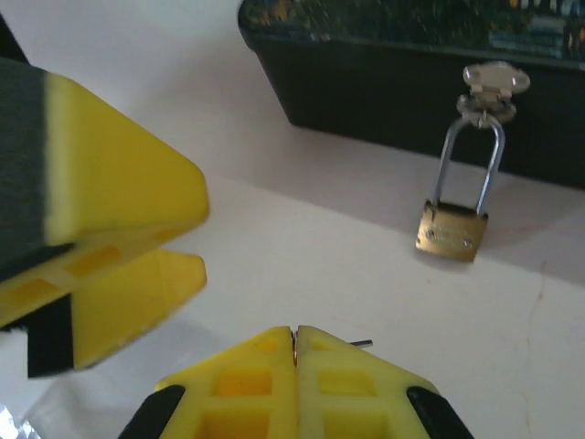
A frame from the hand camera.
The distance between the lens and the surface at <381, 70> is 15.9 centimetres.
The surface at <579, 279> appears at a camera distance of 17.2 centimetres.
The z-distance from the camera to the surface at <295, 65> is 18.0 centimetres.
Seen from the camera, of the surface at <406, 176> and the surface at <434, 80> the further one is the surface at <406, 176>.
